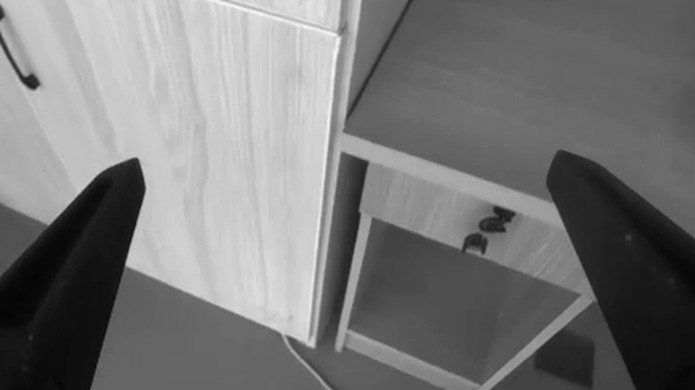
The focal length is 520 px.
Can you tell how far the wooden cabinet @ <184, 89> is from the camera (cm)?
55.3 centimetres.

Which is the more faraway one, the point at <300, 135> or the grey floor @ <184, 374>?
The grey floor @ <184, 374>.

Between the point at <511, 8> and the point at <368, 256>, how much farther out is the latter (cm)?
14.6 centimetres.

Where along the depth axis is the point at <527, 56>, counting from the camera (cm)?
60.9 centimetres.

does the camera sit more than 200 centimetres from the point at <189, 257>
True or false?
False.

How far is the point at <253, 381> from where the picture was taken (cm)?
107.5 centimetres.

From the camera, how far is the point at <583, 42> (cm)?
63.2 centimetres.

